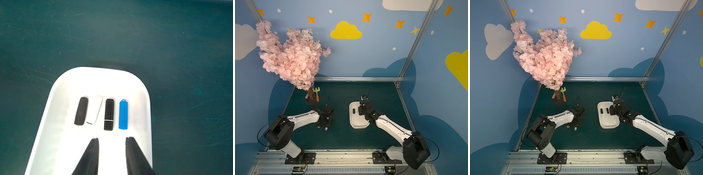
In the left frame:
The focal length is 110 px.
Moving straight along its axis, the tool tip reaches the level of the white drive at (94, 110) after 12.9 centimetres.
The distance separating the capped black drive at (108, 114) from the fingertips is 14.1 centimetres.
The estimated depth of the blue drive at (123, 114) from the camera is 23.8 centimetres.
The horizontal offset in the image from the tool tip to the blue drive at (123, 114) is 2.7 centimetres to the right.
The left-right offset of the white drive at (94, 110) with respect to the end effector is 3.3 centimetres to the left.
